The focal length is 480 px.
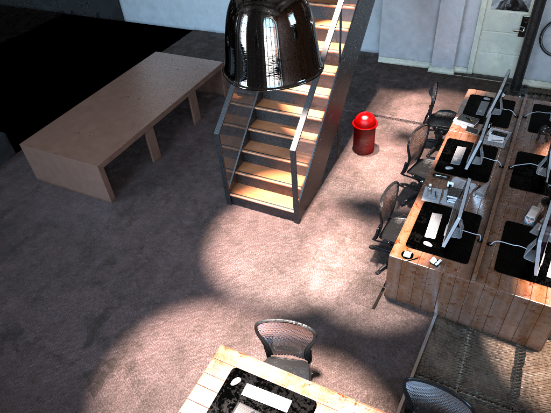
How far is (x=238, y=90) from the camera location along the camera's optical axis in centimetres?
669

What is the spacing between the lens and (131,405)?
16.4 feet

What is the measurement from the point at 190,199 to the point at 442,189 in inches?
146

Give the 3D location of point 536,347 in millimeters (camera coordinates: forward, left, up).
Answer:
(5116, -2795, -1514)

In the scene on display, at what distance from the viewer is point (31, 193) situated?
25.7 feet

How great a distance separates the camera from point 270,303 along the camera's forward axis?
5.86 m

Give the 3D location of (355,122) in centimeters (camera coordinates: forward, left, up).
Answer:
(771, -129, 135)

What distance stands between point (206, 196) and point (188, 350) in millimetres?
2707

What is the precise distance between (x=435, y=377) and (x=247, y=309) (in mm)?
2231

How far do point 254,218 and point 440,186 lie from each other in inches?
103

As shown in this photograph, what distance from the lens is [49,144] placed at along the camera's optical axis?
24.8 ft

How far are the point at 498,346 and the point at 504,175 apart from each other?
2.16m

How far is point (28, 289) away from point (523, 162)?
6786mm

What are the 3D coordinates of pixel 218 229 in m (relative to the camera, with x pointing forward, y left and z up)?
(6.90, 0.82, -0.33)

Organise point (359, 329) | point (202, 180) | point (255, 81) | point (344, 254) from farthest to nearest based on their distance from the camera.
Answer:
point (202, 180)
point (344, 254)
point (359, 329)
point (255, 81)

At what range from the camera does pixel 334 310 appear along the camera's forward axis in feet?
18.7

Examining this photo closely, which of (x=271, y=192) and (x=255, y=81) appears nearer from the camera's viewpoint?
(x=255, y=81)

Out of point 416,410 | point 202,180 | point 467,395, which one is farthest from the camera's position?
point 202,180

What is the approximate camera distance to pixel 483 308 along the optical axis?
5.13 meters

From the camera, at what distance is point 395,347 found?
5.28 metres

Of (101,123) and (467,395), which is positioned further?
(101,123)

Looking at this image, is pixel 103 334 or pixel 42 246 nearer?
pixel 103 334

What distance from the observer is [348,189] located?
24.1ft
